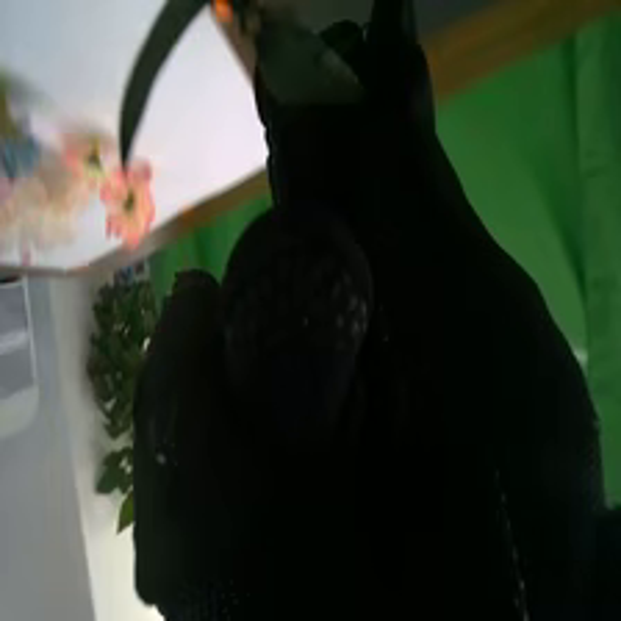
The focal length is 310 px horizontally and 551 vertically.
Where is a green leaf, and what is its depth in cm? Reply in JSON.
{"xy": [126, 517], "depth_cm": 277.5}
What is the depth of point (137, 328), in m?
2.852
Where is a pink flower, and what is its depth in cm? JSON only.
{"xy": [126, 192], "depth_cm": 27.3}
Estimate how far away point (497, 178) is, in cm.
97.1
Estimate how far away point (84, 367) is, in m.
2.638
